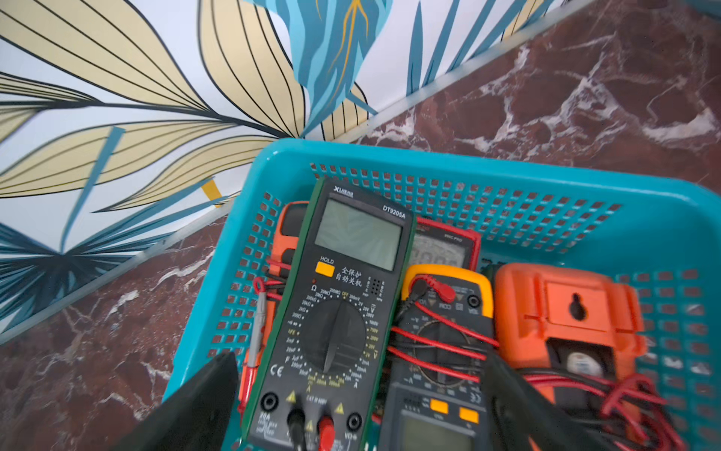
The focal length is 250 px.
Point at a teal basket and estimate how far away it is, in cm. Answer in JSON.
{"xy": [629, 227], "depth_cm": 19.2}
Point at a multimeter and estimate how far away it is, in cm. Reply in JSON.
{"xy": [434, 409], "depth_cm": 15.7}
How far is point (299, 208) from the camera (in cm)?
23.7
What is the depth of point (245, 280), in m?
0.239
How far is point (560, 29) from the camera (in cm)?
34.2
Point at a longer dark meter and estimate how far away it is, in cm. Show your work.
Position in the image: (319, 373)
Edges: (278, 308), (386, 341)
Span in the image = √((386 − 278)² + (341 − 308)²) = 113 px
True span ≈ 7.9 cm
Distance from the camera = focal length × true span / span in the image = 250 × 7.9 / 113 = 17.5 cm
